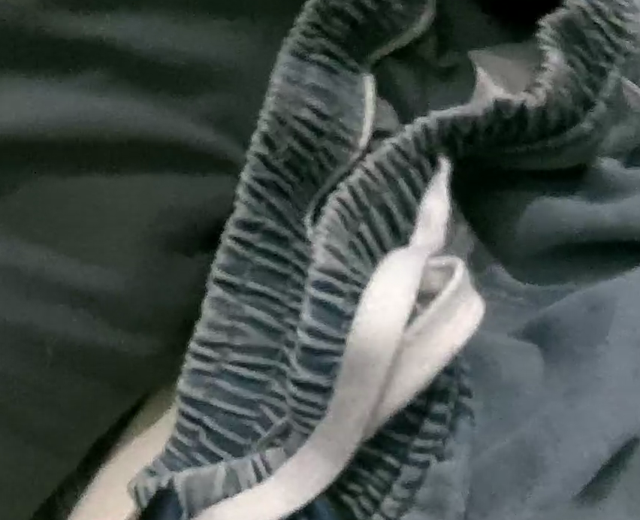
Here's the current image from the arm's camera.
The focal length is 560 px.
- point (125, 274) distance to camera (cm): 17.0
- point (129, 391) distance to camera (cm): 18.4
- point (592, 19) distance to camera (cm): 16.4
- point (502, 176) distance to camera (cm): 21.2
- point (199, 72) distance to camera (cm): 17.8
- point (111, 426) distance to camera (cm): 18.8
